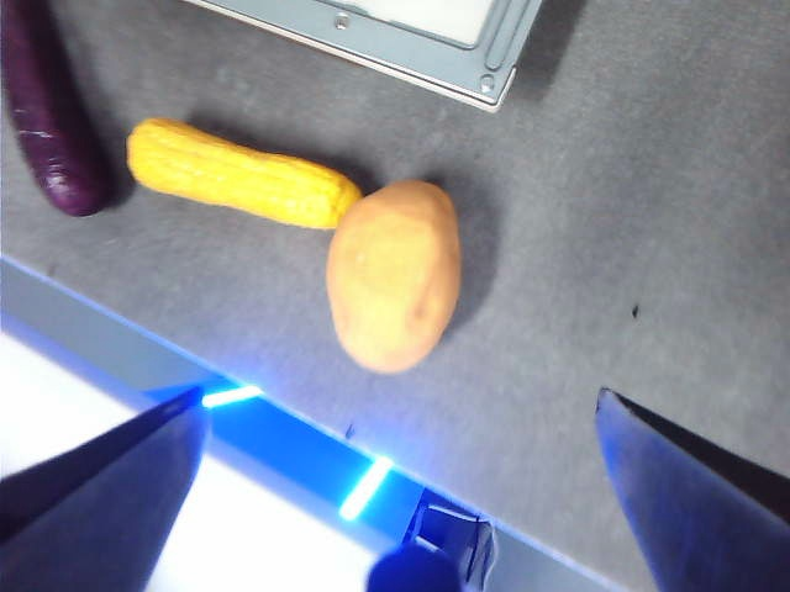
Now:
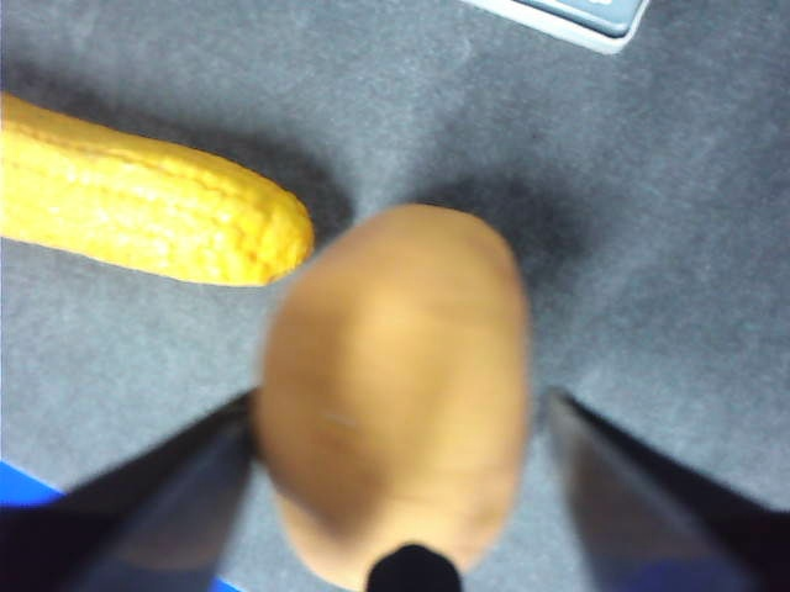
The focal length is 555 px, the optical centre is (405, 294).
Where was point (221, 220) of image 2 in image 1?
[321, 190]
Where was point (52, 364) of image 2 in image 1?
[212, 284]
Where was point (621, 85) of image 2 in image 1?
[518, 130]
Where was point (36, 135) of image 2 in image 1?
[235, 150]
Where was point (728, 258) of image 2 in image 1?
[574, 215]
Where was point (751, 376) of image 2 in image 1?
[589, 277]
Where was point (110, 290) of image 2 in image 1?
[250, 240]
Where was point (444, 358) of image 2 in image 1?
[420, 232]
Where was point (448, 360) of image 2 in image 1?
[421, 233]
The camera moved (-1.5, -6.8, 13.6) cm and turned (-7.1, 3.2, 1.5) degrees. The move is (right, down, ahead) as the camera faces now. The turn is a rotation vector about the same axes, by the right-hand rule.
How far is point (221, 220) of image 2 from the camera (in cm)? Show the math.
Match in image 1: (321, 190)
Lens distortion: small
Without the rotation = (321, 190) rotated by (7.1, -3.2, -1.5) degrees = (282, 118)
Parallax in y = 118 - 220 = -102 px
Pixels from centre = 118 - 294 = -176 px
Depth = (focal length × move down - pixels from centre × move ahead) / parallax = (555 × (-6.8) - (-176) × 13.6) / (-102) = (-3774 - (-2393.6)) / (-102) = -1380.4 / (-102) = 13.5 cm
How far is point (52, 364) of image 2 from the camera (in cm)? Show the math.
Match in image 1: (212, 284)
Lens distortion: small
Without the rotation = (212, 284) rotated by (7.1, -3.2, -1.5) degrees = (173, 219)
Parallax in y = 219 - 364 = -145 px
Pixels from centre = 219 - 294 = -75 px
Depth = (focal length × move down - pixels from centre × move ahead) / parallax = (555 × (-6.8) - (-75) × 13.6) / (-145) = (-3774 - (-1020)) / (-145) = -2754 / (-145) = 19.0 cm
